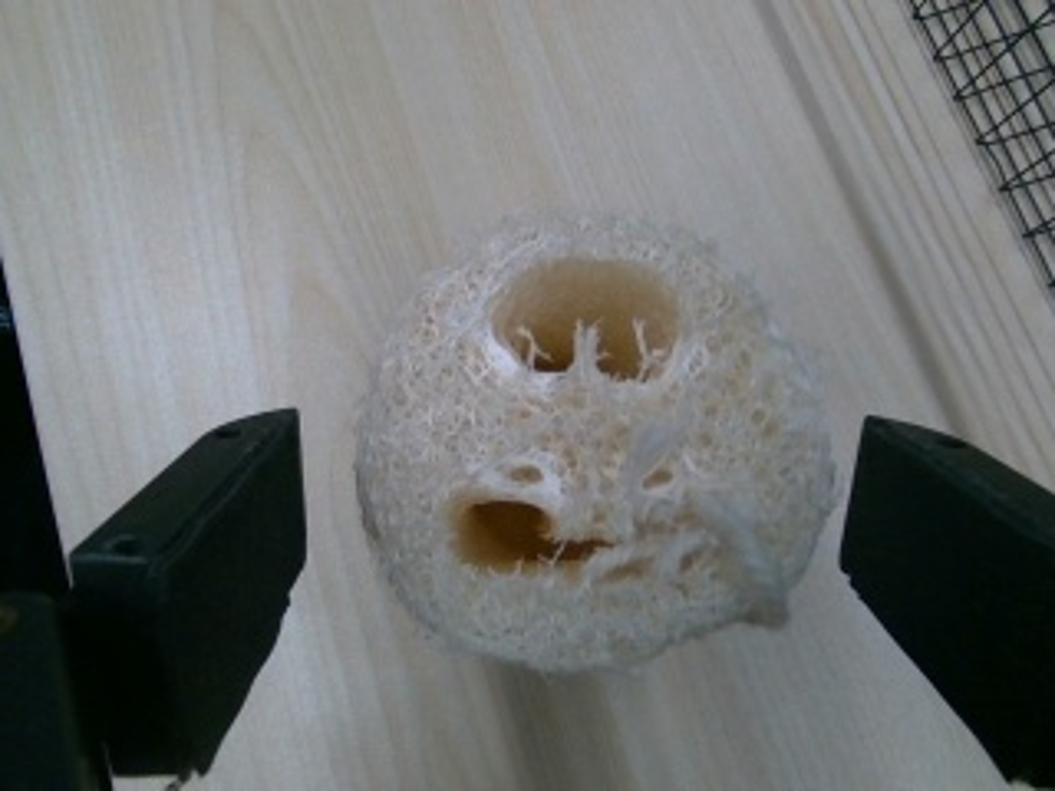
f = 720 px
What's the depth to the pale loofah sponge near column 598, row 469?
around 89 mm
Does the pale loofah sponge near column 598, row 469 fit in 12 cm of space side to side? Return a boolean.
true
